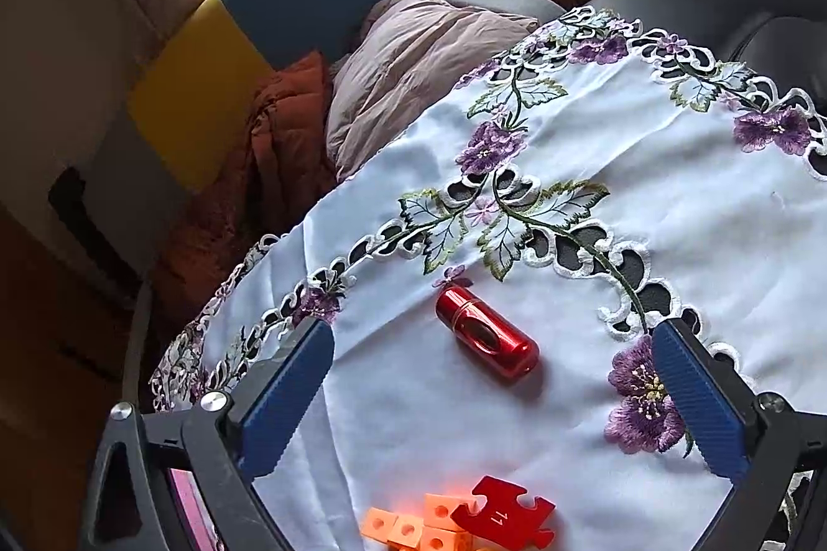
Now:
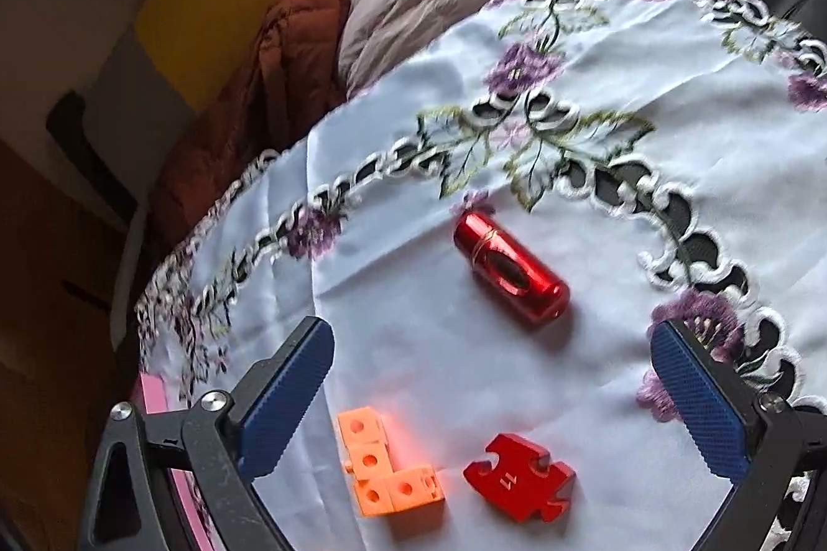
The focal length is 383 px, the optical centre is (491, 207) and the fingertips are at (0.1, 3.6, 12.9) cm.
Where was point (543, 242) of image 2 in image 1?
[513, 308]
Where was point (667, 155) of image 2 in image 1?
[619, 215]
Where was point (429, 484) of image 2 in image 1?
[427, 526]
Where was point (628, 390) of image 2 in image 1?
[596, 429]
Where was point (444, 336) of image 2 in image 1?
[432, 396]
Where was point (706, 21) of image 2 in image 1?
[655, 77]
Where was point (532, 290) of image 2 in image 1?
[504, 349]
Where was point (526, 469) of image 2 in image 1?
[515, 504]
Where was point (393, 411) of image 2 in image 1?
[392, 464]
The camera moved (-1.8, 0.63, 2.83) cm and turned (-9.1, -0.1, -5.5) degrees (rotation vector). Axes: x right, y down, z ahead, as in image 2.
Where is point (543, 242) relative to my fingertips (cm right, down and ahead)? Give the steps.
Same point in image 1: (513, 308)
Lens distortion: small
Without the rotation = (513, 308) rotated by (9.1, 0.1, 5.5) degrees = (506, 247)
Disparity in x = 506 - 543 = -37 px
Pixels from centre = 506 - 491 = 15 px
Depth = (focal length * move right - pixels from centre * move ahead) / disparity = (383 * (-1.8) - 15 * 2.83) / (-37) = (-689.4 - 42.45) / (-37) = -731.85 / (-37) = 19.8 cm
Right of the camera = (x - centre x) * depth / focal length = (543 - 491) * 19.8 / 383 = 2.7 cm
Down from the camera = (y - centre y) * depth / focal length = (242 - 207) * 19.8 / 383 = 1.8 cm
Offset = (right, down, depth) - fingertips = (2.7, 1.8, 19.8) - (0.1, 3.6, 12.9) = (2.6, -1.8, 6.9) cm
Between the fingers? no
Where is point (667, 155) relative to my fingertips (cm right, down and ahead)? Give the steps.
Same point in image 1: (619, 215)
Lens distortion: too large to triangulate
Depth by eye ~ 19.7 cm
Right of the camera ~ 9.8 cm
Down from the camera ~ -2.9 cm
Offset = (right, down, depth) - fingertips = (9.8, -2.9, 19.7) - (0.1, 3.6, 12.9) = (9.7, -6.5, 6.8) cm
Between the fingers? no
